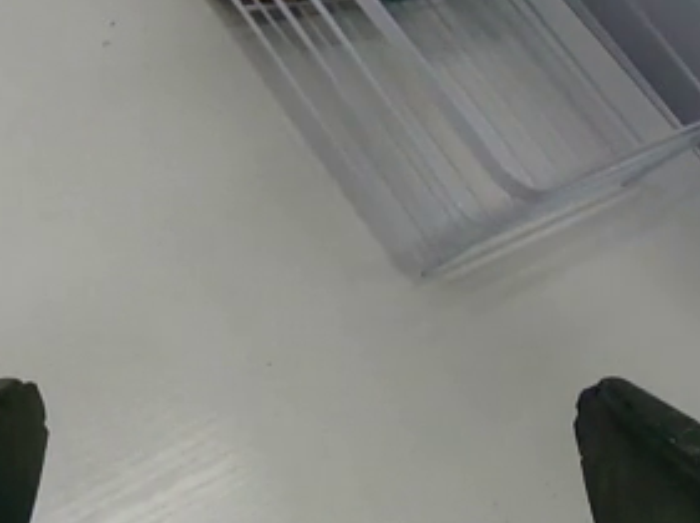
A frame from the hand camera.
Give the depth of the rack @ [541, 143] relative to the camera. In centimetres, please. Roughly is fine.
70
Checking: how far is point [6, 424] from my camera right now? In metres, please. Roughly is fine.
0.13
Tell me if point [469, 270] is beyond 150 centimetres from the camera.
no
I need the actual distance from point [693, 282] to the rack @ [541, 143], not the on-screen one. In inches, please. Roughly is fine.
6
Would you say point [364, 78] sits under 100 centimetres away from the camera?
yes
